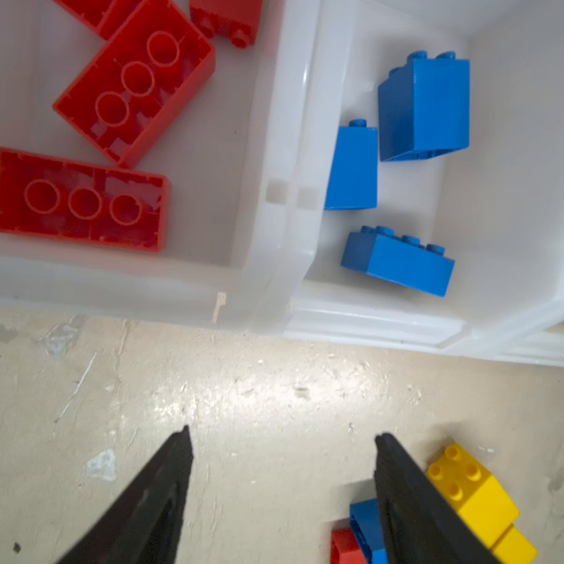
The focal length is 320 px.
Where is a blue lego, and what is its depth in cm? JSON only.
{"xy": [423, 92], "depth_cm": 14.9}
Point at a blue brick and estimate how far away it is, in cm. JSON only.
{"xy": [354, 167], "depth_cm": 16.1}
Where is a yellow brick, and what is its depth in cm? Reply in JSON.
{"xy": [473, 492], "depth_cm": 19.1}
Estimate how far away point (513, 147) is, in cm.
15.0
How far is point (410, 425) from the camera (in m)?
0.21
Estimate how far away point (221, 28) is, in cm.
14.9
